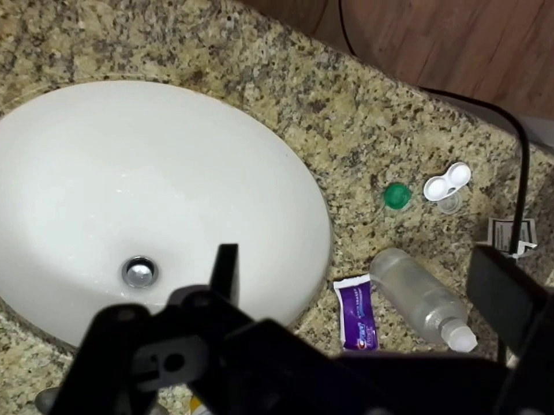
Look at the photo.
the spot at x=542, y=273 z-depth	544 millimeters.
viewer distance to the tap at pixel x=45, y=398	501 millimeters.
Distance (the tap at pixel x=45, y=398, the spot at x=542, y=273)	633 millimeters.
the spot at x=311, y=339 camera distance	567 millimeters.
